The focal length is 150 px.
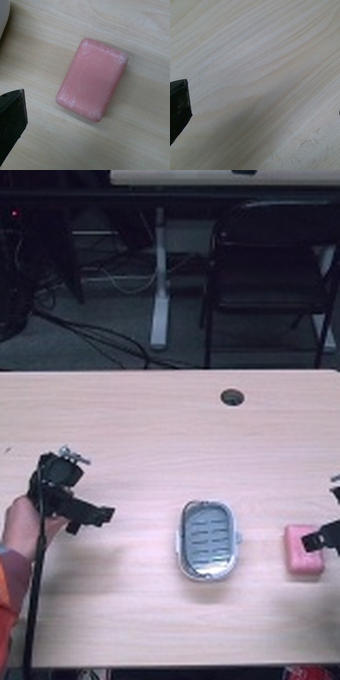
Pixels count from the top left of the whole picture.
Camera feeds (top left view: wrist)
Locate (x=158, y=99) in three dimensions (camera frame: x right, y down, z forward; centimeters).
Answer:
(8.1, 1.6, 16.9)

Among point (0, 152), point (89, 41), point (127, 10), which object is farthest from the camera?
point (127, 10)

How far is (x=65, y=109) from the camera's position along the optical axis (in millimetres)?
186

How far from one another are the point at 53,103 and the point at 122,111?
0.083 meters

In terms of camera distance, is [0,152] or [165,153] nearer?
[0,152]

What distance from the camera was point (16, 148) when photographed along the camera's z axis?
0.194 m

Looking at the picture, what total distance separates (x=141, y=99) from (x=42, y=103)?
11.9cm

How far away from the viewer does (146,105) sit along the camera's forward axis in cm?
17.1

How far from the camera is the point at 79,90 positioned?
15.5cm

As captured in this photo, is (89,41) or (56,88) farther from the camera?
(56,88)

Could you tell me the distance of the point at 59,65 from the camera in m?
0.189

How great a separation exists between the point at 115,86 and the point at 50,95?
0.082 meters

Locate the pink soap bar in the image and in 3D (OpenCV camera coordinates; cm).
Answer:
(91, 78), at (0.7, -0.7, 15.4)

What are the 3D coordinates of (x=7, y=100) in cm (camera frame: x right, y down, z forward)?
(-3.8, 0.8, 7.7)

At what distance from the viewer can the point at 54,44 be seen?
191 millimetres

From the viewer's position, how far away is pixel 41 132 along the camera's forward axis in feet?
0.624

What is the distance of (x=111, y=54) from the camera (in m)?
0.151

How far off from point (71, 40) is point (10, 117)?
0.134m
